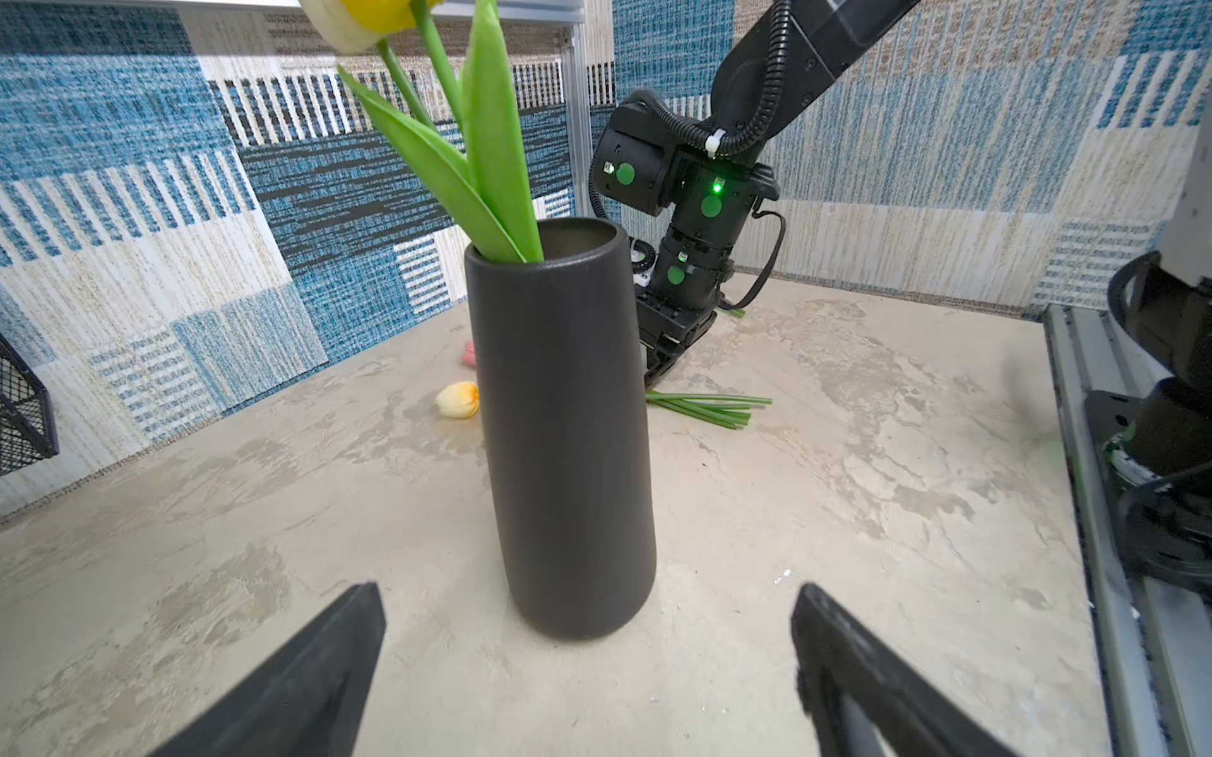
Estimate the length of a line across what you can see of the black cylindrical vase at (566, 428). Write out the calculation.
Actual size ≈ 7.8 cm
Edge pixels: (484, 438), (646, 419)
Apparent size = √((646 − 484)² + (438 − 419)²) = 163 px
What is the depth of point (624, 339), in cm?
18.3
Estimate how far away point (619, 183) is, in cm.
34.3
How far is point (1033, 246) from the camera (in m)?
0.519
